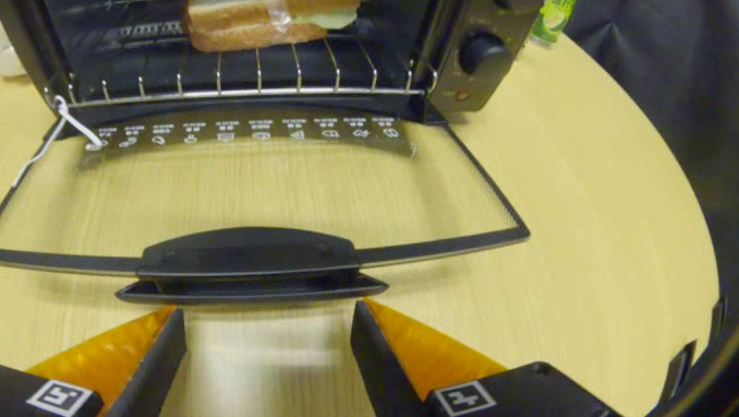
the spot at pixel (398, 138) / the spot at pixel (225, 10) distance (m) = 0.151
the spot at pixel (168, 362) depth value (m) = 0.106
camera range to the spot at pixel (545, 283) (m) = 0.208
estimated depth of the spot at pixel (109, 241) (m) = 0.153
